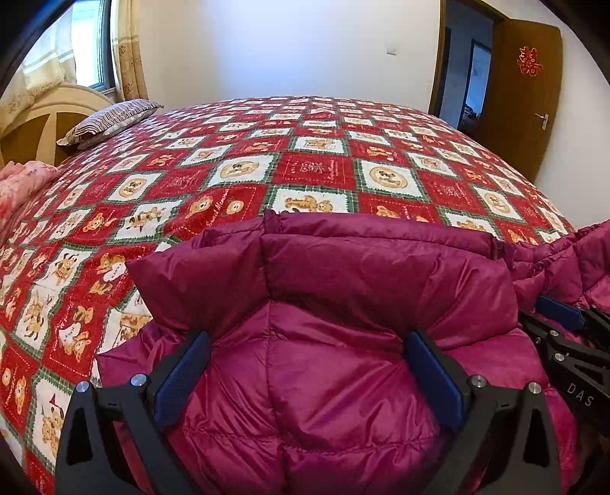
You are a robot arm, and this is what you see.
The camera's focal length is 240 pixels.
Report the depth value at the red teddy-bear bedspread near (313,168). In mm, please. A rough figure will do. That's 279 mm.
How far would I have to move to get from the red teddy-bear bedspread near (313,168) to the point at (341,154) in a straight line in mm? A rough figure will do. Around 72 mm.
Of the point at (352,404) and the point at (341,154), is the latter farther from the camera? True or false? true
